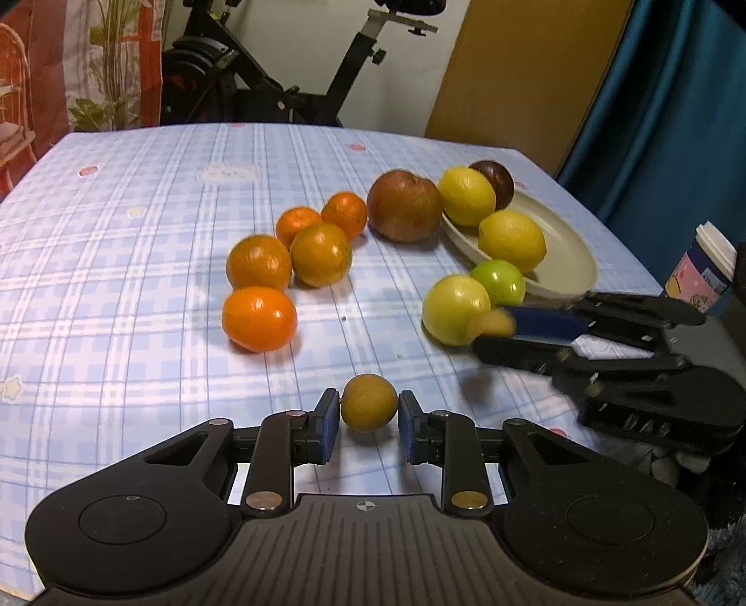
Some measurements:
What is the true 3D distance from the beige plate at (566, 260) to the red-brown apple at (403, 205)? In cm, please. A rough figure will do.
Answer: 21
What is the true 3D distance from the dark purple fruit at (493, 177) to the green apple at (501, 279)? In cm, please. A rough figure will do.
Answer: 16
What is the true 3D distance from the yellow-green apple at (454, 307) to the small yellow-brown round fruit at (368, 400)? In cm, please. A rough figure will do.
Answer: 10
To pick up the red-brown apple at (403, 205), how wide is it across? In cm, please. A rough figure will do.
Answer: 6
The green apple at (501, 279) — depth? In cm, please. A rough figure will do.
Answer: 23
what depth is the yellow-green apple at (454, 307) at
In cm, please. A rough figure will do.
Answer: 21
